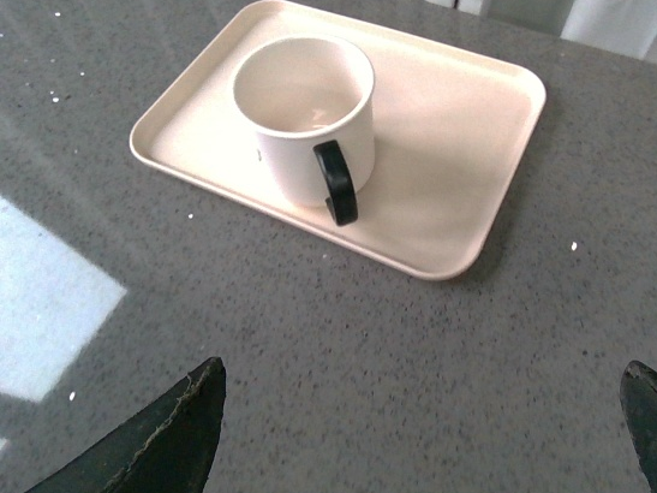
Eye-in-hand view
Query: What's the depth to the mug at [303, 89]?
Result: Roughly 36.4 cm.
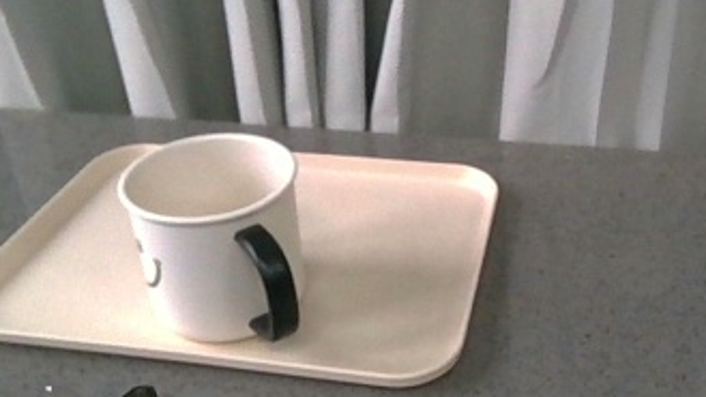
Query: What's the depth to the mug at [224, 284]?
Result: Roughly 44.5 cm.
